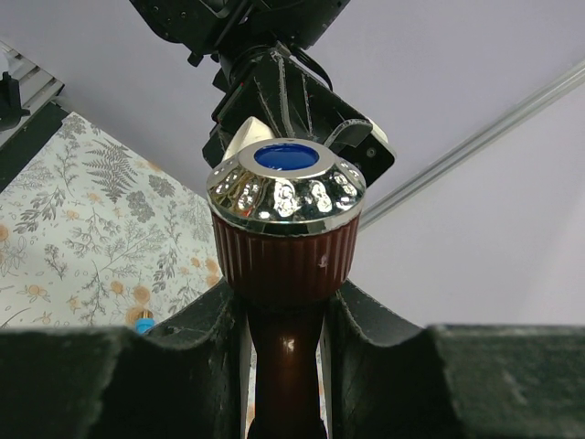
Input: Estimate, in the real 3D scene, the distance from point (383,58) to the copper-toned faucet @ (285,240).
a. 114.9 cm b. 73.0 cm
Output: b.
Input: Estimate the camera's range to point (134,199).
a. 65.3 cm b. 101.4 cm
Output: a.
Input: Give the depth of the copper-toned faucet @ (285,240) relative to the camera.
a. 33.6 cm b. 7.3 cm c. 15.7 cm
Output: b.
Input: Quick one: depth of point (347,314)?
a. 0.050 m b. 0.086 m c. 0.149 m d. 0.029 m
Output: b.
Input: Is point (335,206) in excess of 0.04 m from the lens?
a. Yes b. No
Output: a.
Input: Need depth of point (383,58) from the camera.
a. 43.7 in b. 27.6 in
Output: b.
